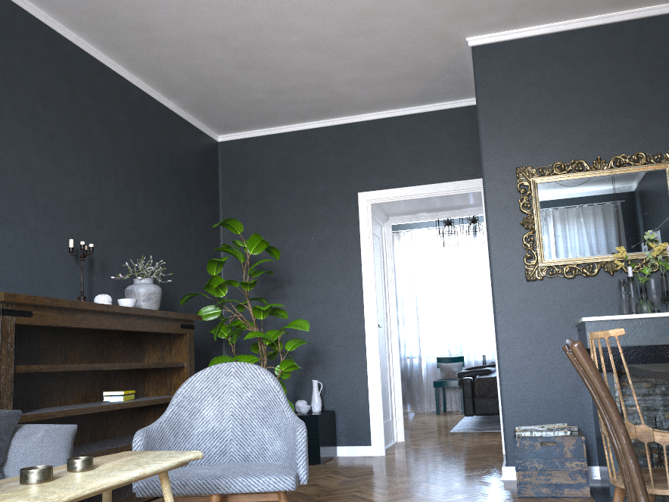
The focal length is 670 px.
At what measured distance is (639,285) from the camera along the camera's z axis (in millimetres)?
4165

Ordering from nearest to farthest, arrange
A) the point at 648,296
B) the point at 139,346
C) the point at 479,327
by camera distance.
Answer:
the point at 648,296 < the point at 139,346 < the point at 479,327

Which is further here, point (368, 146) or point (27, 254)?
point (368, 146)

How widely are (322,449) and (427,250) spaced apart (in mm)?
5511

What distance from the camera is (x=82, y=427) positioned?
13.4 feet

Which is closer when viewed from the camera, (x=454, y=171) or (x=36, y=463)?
(x=36, y=463)

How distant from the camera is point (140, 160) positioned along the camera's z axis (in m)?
5.10

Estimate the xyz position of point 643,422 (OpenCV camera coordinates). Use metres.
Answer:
(0.93, 0.51, 2.00)

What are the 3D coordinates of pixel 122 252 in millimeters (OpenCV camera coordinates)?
(-1502, 11, 4752)

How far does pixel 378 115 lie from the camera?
6077mm

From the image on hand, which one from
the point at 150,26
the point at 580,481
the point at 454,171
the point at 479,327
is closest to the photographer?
the point at 580,481

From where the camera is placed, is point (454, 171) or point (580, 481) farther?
point (454, 171)

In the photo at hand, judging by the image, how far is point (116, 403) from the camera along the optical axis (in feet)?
12.7

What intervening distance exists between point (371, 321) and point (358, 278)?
1.33ft

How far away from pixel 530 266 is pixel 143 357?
9.09 feet

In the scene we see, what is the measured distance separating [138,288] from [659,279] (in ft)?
10.6

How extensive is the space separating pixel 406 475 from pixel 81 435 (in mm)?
2133

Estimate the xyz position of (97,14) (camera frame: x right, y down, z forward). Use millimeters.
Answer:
(-1479, -1471, 4206)

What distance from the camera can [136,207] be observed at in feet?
16.4

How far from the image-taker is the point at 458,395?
9.93 m

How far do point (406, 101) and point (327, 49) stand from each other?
1233 millimetres

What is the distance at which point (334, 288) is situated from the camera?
235 inches

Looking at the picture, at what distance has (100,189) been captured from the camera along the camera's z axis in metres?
4.57
